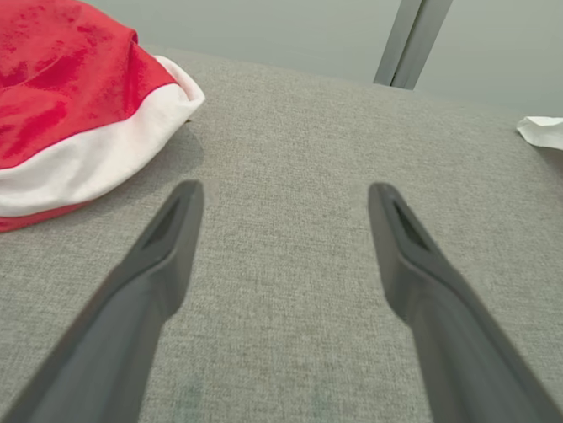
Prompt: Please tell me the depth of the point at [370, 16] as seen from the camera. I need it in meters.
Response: about 0.627 m

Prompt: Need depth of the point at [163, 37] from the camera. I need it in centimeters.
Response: about 64.7 cm

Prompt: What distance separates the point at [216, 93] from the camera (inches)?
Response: about 12.2 in

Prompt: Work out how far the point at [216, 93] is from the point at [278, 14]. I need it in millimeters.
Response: about 386 mm

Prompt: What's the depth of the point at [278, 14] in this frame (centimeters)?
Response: about 62.4 cm

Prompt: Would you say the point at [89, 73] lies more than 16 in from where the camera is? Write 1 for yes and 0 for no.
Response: 0

